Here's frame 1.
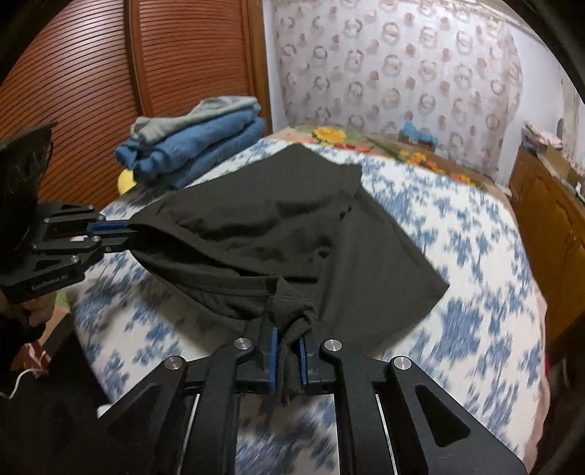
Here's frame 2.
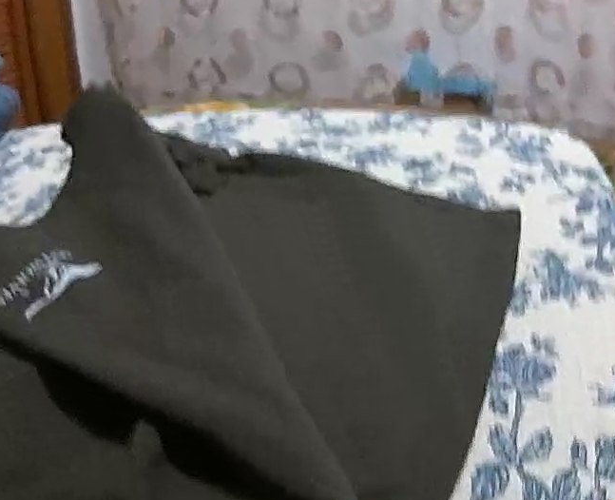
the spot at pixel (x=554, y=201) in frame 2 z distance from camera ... 311 mm
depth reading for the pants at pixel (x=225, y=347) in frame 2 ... 174 mm
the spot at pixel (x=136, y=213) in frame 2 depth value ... 245 mm
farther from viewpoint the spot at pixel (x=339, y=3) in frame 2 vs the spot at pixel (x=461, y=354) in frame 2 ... The spot at pixel (x=339, y=3) in frame 2
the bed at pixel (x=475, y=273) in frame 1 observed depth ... 176 mm
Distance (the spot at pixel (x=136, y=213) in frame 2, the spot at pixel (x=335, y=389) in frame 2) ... 121 mm
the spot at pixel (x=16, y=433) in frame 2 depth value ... 156 mm
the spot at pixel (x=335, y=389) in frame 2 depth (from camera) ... 179 mm
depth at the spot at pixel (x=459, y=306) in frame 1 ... 156 mm
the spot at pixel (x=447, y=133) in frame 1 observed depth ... 1378 mm
